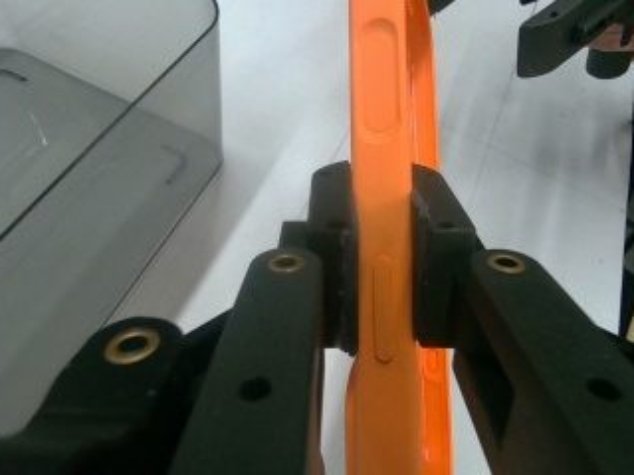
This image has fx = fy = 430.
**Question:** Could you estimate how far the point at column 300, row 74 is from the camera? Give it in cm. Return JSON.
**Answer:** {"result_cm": 30.4}

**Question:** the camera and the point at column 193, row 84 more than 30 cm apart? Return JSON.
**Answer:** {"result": false}

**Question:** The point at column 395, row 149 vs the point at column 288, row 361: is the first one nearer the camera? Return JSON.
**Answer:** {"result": false}

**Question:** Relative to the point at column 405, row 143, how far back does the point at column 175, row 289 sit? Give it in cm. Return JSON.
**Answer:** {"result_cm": 12.1}

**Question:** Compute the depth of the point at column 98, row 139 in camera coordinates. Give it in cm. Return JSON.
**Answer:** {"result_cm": 13.7}

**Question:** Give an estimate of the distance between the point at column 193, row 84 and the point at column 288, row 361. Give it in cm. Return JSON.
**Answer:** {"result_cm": 15.1}

